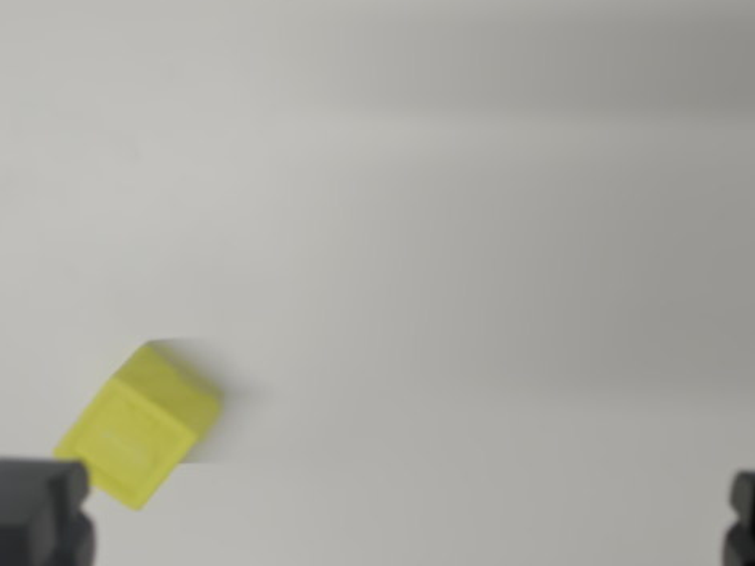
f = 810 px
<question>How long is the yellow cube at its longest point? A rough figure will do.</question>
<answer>~8 cm.</answer>
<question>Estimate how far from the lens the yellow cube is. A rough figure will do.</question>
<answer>~42 cm.</answer>
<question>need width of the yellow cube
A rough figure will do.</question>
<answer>~5 cm.</answer>
